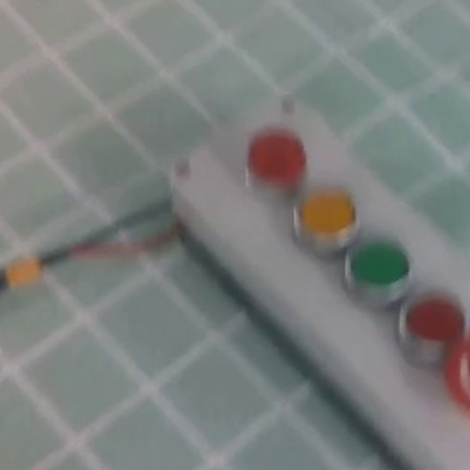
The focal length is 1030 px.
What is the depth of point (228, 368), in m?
0.477
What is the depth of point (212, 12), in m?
0.572
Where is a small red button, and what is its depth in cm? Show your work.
Location: (276, 156)
Endpoints: (248, 159), (305, 159)
Size in the image = 305 - 248 = 57 px
Real size: about 2.6 cm
Distance = focal length * real size / size in the image = 1030 * 2.6 / 57 = 47.0 cm
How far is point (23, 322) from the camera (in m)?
0.481
